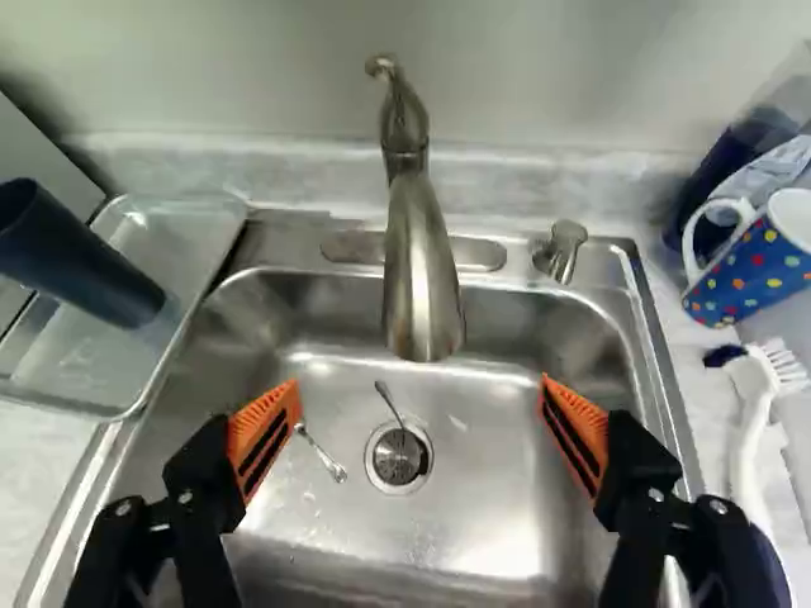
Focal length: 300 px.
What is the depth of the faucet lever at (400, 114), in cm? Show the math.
Actual size ≈ 4.1 cm
Endpoints: (379, 119), (425, 110)
Size in the image = sqrt((425 - 379)^2 + (119 - 110)^2) = 47 px
Depth = focal length * actual size / size in the image = 300 * 4.1 / 47 = 26.2 cm
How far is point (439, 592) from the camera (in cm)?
39.4
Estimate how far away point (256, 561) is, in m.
0.413
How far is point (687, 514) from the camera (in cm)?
10.0
